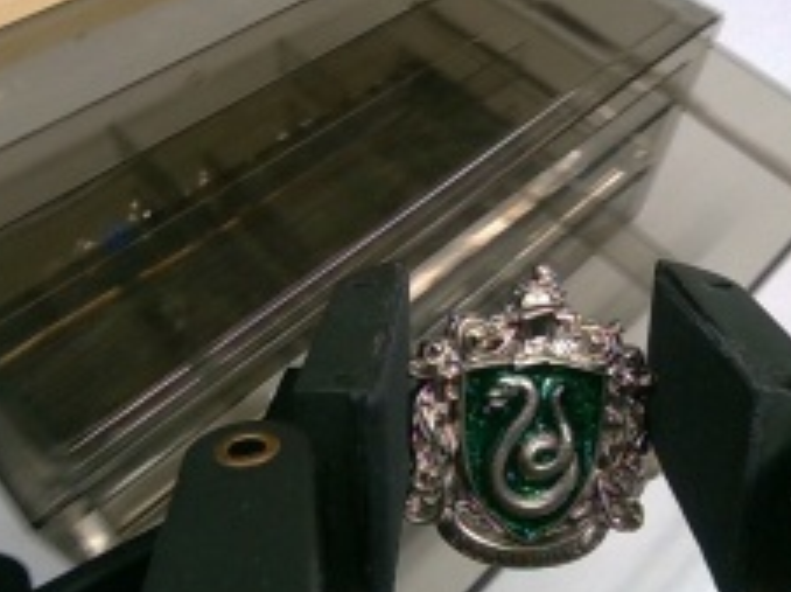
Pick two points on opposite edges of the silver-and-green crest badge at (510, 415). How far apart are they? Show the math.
True size: about 2.7 cm
Edge pixels: (413, 413), (640, 419)
Size in the image = sqrt((640 - 413)^2 + (419 - 413)^2) = 227 px
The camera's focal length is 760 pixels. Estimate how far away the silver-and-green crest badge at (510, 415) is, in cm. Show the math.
Depth = focal length * true size / size in the image = 760 * 2.7 / 227 = 9.0 cm
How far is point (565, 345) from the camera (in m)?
0.09
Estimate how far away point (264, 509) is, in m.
0.06
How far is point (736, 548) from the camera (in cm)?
7.4
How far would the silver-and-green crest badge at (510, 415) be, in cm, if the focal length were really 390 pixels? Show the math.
Depth = focal length * true size / size in the image = 390 * 2.7 / 227 = 4.6 cm
